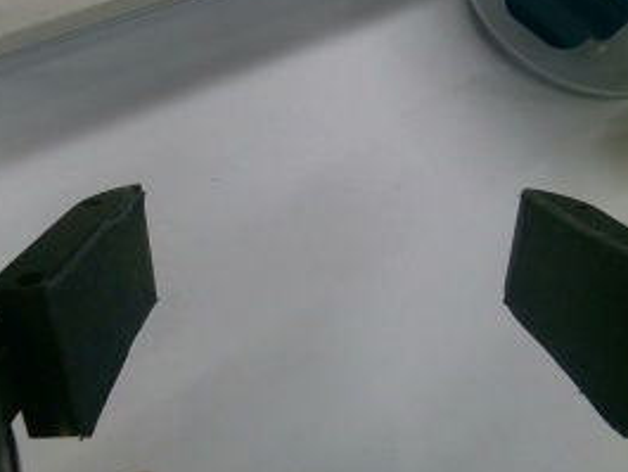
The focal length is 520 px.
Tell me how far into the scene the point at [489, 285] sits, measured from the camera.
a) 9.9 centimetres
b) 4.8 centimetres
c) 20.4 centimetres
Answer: c
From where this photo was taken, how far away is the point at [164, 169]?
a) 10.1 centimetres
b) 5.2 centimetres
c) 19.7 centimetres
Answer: c
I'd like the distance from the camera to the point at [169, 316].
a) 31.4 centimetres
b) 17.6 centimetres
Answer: b
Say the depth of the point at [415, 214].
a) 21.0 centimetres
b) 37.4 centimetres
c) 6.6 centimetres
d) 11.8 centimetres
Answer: a
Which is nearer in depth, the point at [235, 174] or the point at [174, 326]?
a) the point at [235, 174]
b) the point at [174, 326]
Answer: b
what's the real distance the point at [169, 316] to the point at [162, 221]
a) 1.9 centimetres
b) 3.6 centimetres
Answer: b
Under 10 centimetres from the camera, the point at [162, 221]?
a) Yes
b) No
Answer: b
